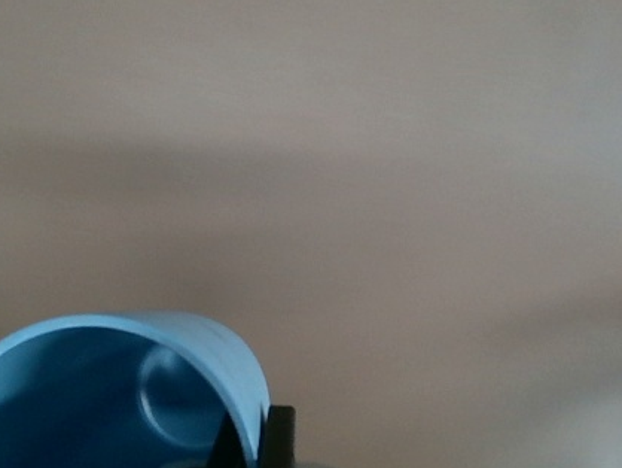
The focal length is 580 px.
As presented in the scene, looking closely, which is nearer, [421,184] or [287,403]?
[287,403]

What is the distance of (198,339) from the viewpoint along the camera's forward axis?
150mm

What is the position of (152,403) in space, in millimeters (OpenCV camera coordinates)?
(-61, 65, 219)

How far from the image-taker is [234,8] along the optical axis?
1.240 ft

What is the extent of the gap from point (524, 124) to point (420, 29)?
177 mm

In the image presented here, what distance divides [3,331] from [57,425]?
7.27 inches

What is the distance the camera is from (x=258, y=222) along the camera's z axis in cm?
41.9

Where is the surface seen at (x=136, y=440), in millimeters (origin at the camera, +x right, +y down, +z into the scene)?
(-63, 75, 205)

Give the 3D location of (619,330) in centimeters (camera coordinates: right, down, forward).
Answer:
(42.9, 13.4, 80.8)

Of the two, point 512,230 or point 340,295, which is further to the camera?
point 512,230

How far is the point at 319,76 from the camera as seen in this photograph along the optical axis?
42.9 centimetres

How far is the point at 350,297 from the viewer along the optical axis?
1.601 ft

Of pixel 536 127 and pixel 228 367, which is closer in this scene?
pixel 228 367

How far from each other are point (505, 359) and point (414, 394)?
0.472 feet

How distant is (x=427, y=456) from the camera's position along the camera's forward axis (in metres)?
0.59

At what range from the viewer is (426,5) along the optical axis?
0.48m

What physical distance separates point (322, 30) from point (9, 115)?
22.2 cm

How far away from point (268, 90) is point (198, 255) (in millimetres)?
125

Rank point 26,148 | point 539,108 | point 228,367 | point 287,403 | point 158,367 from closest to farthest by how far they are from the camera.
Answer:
point 228,367 < point 158,367 < point 26,148 < point 287,403 < point 539,108

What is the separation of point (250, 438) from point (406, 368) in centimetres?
44.0

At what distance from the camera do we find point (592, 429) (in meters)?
0.81

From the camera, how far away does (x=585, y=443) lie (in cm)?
80.9

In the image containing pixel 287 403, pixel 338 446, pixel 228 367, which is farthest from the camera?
pixel 338 446
